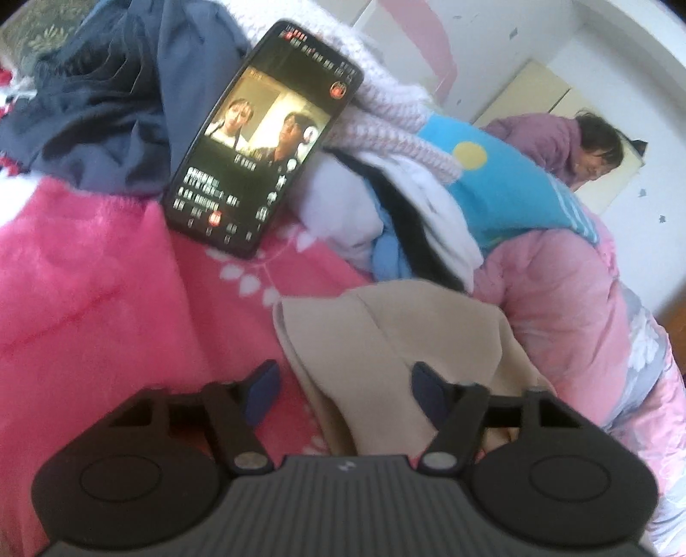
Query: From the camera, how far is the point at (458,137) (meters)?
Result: Approximately 0.474 meters.
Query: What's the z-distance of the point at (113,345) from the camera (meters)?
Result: Looks like 0.105 meters.
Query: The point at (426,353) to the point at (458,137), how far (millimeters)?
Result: Around 441 millimeters.
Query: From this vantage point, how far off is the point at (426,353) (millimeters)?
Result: It's 186 millimeters away.
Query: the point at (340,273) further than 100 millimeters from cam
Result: Yes.
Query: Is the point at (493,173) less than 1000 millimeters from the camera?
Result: Yes.
